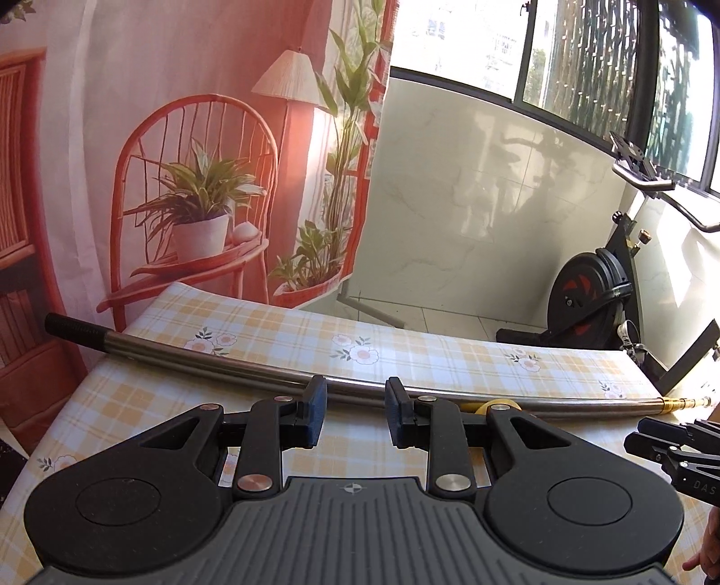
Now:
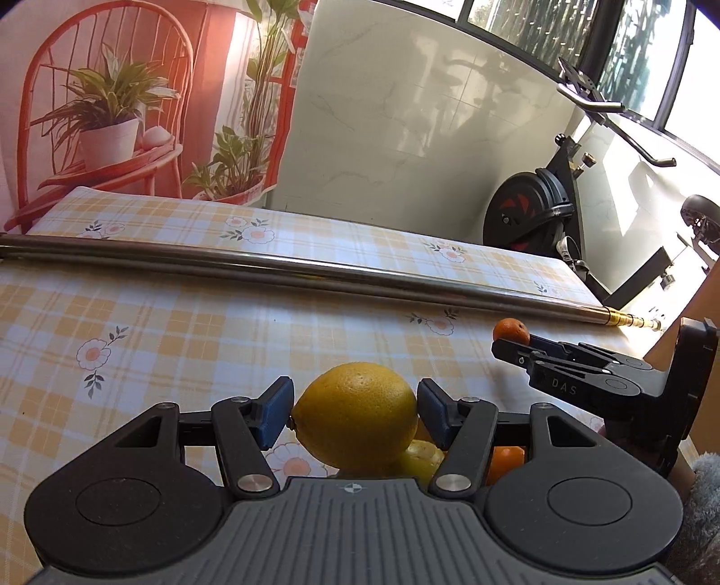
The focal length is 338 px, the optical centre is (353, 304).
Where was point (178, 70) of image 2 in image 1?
[264, 168]
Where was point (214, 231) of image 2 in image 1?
[323, 349]
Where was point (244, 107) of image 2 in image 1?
[324, 201]
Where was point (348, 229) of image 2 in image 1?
[440, 345]
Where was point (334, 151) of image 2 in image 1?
[406, 240]
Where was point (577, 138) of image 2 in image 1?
[633, 215]
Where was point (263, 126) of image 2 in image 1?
[342, 219]
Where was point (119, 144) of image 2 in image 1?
[211, 239]
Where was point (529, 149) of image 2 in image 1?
[587, 226]
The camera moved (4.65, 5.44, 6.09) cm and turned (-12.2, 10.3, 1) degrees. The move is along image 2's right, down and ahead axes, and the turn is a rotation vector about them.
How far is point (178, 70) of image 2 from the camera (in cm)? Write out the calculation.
Same point in image 1: (264, 168)
Lens distortion: too large to triangulate
Estimated depth ≈ 51.2 cm
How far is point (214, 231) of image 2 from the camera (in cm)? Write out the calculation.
Same point in image 1: (323, 349)
Lens distortion: too large to triangulate
Estimated depth ≈ 36.6 cm
